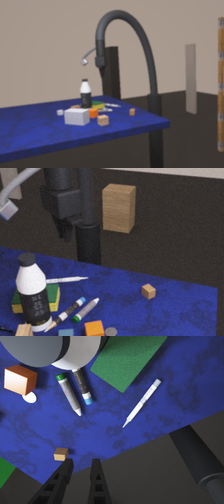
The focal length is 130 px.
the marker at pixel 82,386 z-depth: 23cm
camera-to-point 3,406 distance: 27cm
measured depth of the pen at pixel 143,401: 25cm
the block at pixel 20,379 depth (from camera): 21cm
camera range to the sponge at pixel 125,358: 19cm
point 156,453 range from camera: 160cm
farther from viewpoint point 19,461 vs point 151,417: point 19,461
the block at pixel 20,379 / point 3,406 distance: 10cm
